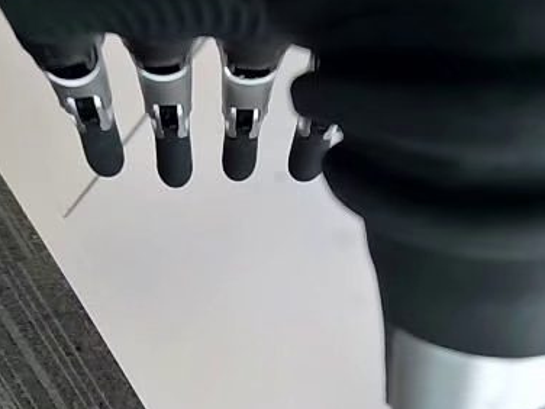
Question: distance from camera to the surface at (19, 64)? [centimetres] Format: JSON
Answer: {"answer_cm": 52.1}

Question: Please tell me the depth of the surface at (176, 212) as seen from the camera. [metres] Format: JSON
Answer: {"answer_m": 0.444}

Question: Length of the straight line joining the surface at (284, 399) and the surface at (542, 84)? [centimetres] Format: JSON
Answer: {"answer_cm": 44.6}

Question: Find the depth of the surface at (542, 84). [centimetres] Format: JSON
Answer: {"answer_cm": 4.4}

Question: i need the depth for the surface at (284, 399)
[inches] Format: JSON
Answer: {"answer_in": 17.2}

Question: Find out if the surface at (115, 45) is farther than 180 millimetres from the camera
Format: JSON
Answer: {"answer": true}

